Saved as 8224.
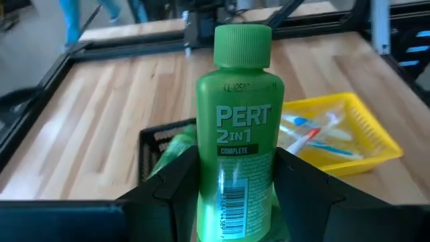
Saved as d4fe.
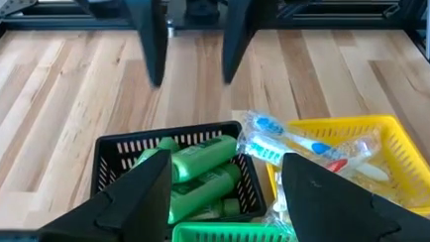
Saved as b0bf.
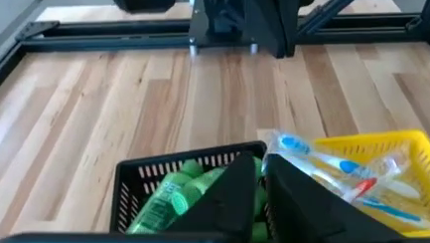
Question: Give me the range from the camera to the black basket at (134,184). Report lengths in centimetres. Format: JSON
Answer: {"estimate_cm": 34.3}

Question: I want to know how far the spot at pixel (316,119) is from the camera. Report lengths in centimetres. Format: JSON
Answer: {"estimate_cm": 43.6}

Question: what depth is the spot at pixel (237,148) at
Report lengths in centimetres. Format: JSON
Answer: {"estimate_cm": 34.0}

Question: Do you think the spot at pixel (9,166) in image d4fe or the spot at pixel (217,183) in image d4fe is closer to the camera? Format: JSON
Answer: {"estimate": "spot at pixel (217,183) in image d4fe"}

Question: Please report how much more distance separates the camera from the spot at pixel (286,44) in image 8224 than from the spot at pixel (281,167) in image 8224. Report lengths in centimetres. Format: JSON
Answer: {"estimate_cm": 43.6}

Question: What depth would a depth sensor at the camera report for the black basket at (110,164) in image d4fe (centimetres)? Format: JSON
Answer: {"estimate_cm": 34.2}

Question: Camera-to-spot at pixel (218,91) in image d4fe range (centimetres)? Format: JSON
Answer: {"estimate_cm": 47.0}

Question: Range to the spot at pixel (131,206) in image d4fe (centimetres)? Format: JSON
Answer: {"estimate_cm": 6.8}

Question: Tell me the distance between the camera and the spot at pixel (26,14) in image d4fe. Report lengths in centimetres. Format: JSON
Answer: {"estimate_cm": 59.3}

